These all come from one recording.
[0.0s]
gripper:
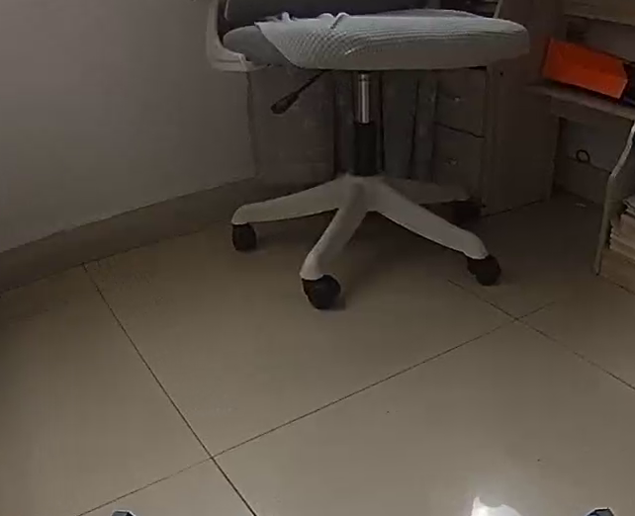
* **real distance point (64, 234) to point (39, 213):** 0.082 m
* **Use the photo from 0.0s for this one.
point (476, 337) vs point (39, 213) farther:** point (39, 213)
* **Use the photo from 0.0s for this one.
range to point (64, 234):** 1.316 m
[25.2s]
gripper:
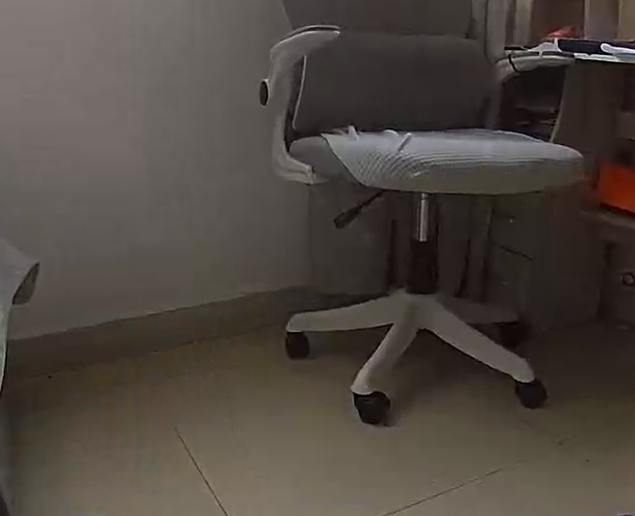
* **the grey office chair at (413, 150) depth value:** 0.916 m
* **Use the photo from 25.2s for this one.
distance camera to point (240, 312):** 1.474 m
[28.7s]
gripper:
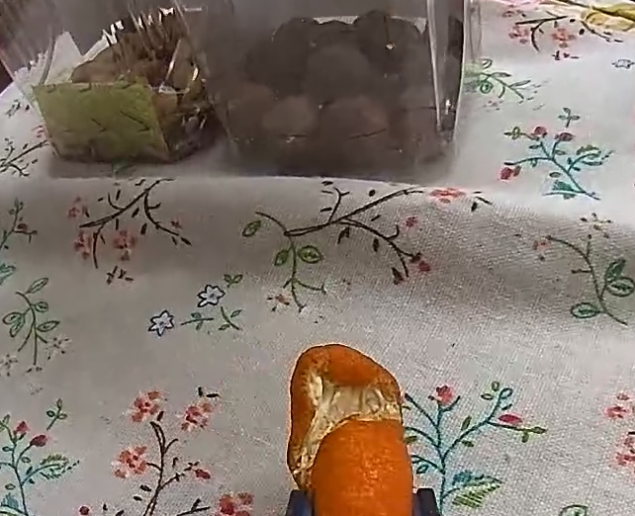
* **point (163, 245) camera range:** 0.209 m
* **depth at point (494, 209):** 0.178 m
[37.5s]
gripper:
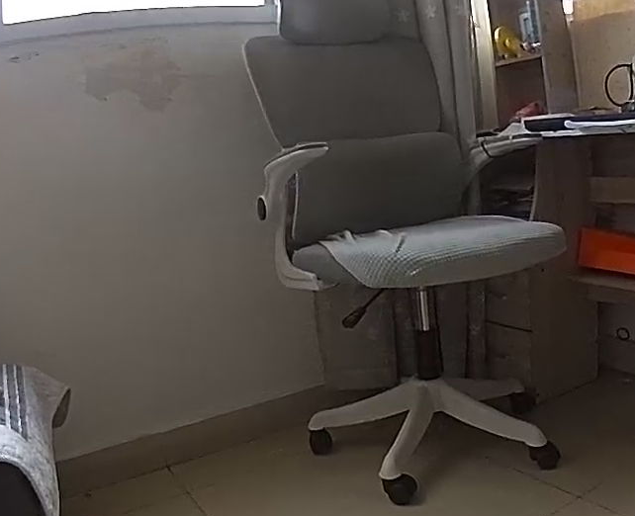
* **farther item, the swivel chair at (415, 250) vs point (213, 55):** point (213, 55)
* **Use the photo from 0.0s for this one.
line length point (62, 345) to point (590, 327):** 0.951 m
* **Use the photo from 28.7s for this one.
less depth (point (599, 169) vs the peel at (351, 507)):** the peel at (351, 507)
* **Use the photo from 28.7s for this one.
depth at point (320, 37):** 0.189 m
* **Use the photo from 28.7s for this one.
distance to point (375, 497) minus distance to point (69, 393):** -0.080 m
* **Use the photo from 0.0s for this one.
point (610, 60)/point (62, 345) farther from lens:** point (610, 60)
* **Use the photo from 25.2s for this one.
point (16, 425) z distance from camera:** 1.069 m
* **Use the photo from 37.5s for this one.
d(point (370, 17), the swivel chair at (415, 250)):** 0.782 m
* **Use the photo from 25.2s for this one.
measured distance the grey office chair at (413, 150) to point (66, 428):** 0.798 m
